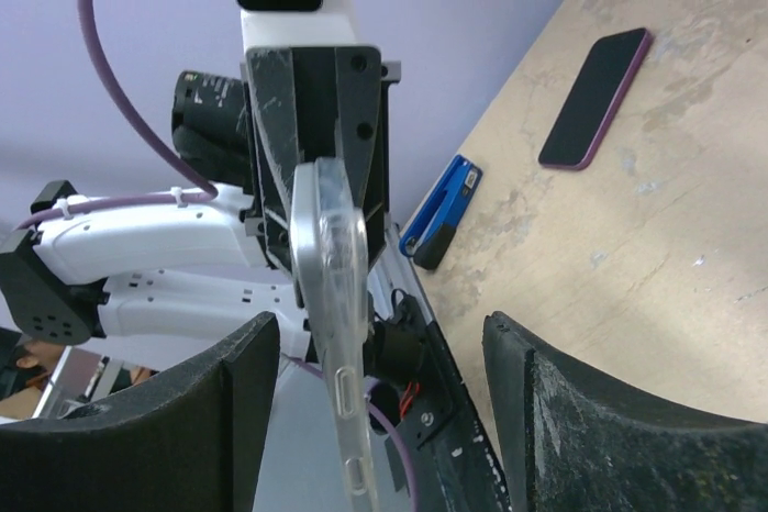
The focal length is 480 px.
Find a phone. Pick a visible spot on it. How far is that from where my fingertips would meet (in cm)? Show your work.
Where the fingertips would meet: at (381, 320), depth ~ 15.0 cm
Phone: at (619, 49), depth ~ 46.7 cm
Forward = object depth - fingertip depth = 46.7 - 15.0 = 31.7 cm
Right of the fingertips ~ 23.1 cm
Down from the fingertips ~ -23.4 cm
Distance = sqrt(forward**2 + right**2 + down**2) = sqrt(31.7**2 + 23.1**2 + (-23.4)**2) = 45.7 cm
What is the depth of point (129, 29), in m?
0.56
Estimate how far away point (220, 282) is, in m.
0.46
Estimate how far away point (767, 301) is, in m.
0.28
